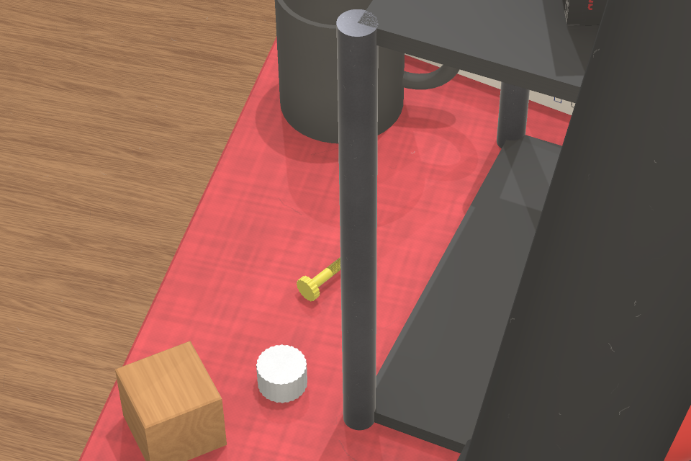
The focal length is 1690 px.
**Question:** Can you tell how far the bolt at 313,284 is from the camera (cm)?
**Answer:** 93.0 centimeters.

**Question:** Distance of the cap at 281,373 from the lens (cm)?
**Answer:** Somewhere near 88.5 centimeters.

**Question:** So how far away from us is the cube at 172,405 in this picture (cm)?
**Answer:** That's 84.0 centimeters.

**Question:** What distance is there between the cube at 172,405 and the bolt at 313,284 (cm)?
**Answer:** Close to 12.7 centimeters.

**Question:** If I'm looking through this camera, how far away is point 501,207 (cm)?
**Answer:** Somewhere near 97.4 centimeters.

